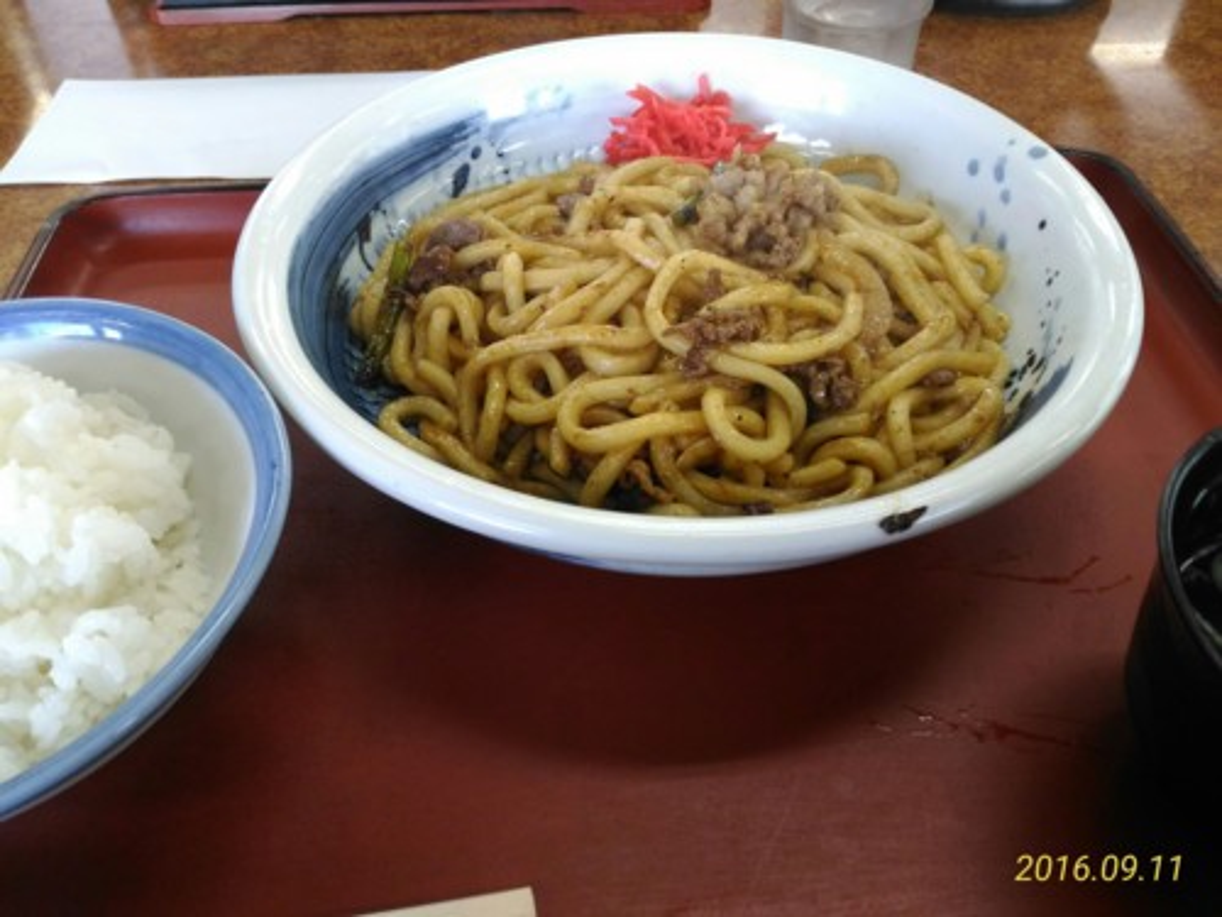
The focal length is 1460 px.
<question>How far is the green onion piece located at (387, 314) from where the picture was taken?
[1] 163 mm [2] 400 mm [3] 628 mm [4] 255 mm</question>
<answer>[2]</answer>
<question>Regardless of distance from the camera, is the red pickled ginger or the white bowl of udon located at (687, 306) bigger?
[1] the red pickled ginger [2] the white bowl of udon</question>
<answer>[2]</answer>
<question>Depth of the red pickled ginger from the viewer?
[1] 293 mm [2] 444 mm [3] 673 mm [4] 1019 mm</question>
<answer>[2]</answer>
